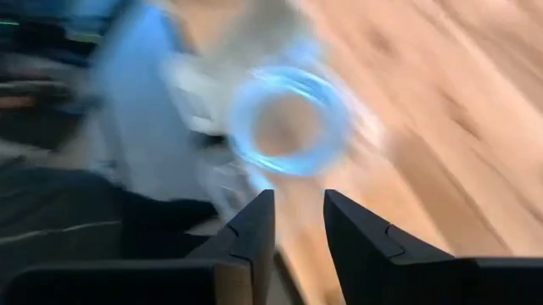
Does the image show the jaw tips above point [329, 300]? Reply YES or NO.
YES

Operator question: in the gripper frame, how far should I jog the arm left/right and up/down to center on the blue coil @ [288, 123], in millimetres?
right: 6 millimetres / down: 39 millimetres

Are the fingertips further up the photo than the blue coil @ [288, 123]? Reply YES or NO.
NO

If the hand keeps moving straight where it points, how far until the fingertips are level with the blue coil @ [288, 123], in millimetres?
roughly 275 millimetres

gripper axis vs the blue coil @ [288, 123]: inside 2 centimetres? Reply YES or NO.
NO

